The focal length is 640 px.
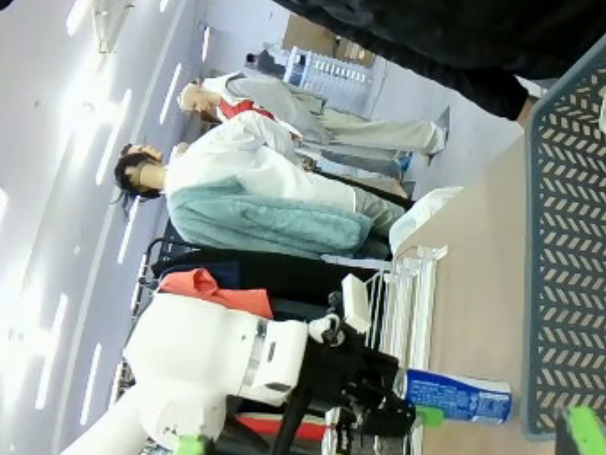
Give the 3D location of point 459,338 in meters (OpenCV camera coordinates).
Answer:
(0.236, 0.172, 0.955)

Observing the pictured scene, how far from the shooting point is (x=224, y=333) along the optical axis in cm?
74.1

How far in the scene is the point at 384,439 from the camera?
3.222ft

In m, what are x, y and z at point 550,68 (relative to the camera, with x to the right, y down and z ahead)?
(0.308, -0.202, 0.753)

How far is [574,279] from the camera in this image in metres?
0.52

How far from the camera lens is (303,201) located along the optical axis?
6.013 feet

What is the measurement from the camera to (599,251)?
0.53 meters

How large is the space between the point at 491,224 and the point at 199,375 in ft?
1.58

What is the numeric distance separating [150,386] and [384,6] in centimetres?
50.0

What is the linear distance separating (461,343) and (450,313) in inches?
3.26

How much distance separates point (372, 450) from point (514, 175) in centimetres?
48.3

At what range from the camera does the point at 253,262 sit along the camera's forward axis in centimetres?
180.0

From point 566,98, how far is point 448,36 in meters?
0.20

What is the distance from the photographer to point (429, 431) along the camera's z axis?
38.82 inches

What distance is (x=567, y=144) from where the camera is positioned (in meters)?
0.56

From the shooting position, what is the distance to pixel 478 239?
3.171 ft

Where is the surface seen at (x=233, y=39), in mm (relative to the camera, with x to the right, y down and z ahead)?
(-634, -1624, 5456)

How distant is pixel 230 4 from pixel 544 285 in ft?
17.33
